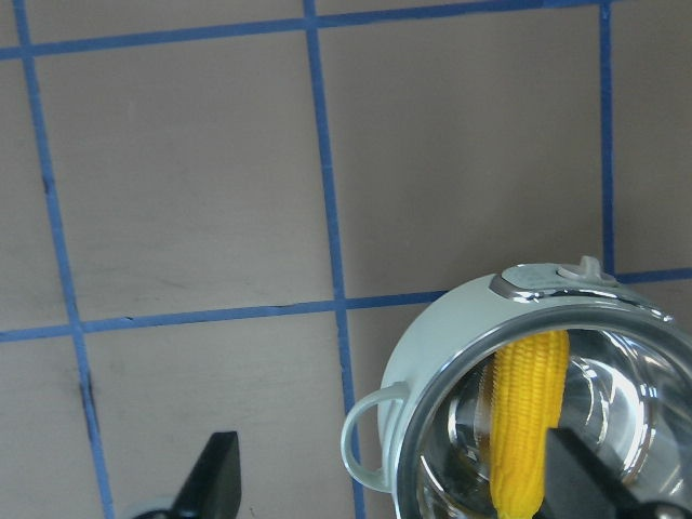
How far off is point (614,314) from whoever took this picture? Roughly 12.3 inches
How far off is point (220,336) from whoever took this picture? Roughly 17.7 inches
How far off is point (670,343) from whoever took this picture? Roughly 12.4 inches
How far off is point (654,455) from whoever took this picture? Roughly 15.0 inches
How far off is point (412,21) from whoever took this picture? Roughly 16.1 inches
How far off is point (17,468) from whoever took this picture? Roughly 18.4 inches
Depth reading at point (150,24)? Roughly 16.0 inches
